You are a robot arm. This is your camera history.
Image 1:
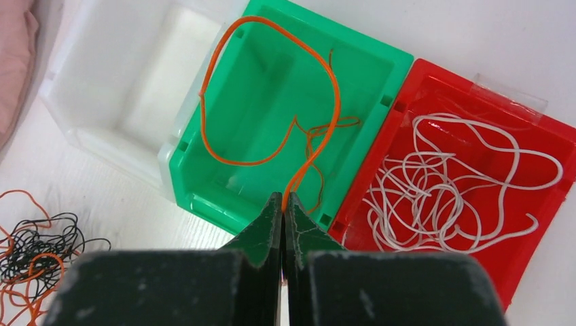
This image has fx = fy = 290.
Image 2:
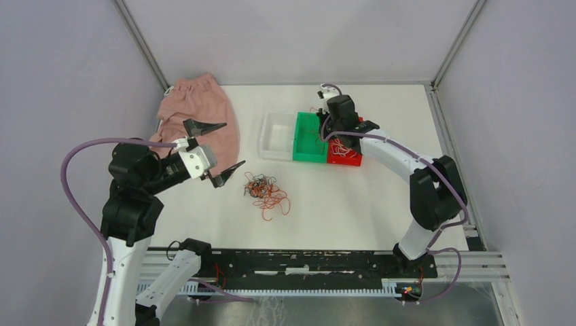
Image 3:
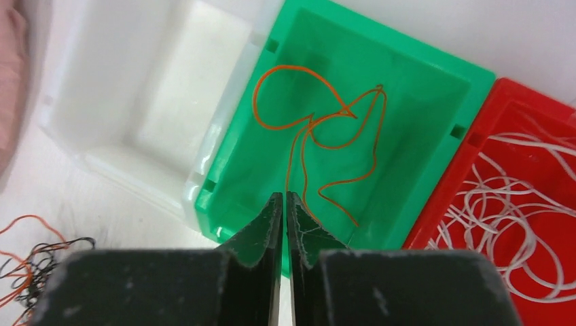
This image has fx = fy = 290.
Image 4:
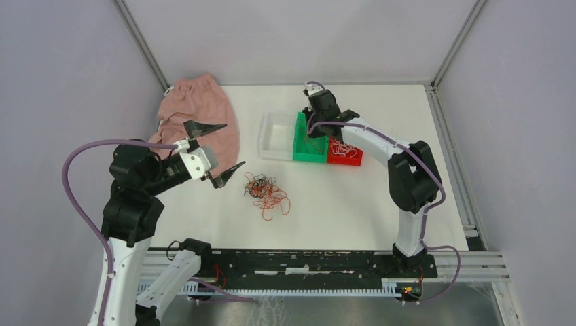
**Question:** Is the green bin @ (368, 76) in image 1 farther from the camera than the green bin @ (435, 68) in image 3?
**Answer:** yes

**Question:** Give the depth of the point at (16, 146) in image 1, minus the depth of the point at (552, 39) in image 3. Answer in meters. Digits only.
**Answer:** 0.097

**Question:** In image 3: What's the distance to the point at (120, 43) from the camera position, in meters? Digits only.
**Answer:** 0.212

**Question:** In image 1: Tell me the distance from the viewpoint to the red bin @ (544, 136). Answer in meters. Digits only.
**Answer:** 0.188

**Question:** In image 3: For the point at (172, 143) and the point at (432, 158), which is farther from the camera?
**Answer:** point at (172, 143)

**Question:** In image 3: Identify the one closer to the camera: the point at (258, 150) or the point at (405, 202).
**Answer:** point at (405, 202)

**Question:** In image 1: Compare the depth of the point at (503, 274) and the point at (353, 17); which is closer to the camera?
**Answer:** point at (503, 274)

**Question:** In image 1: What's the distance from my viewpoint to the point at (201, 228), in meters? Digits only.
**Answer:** 0.287

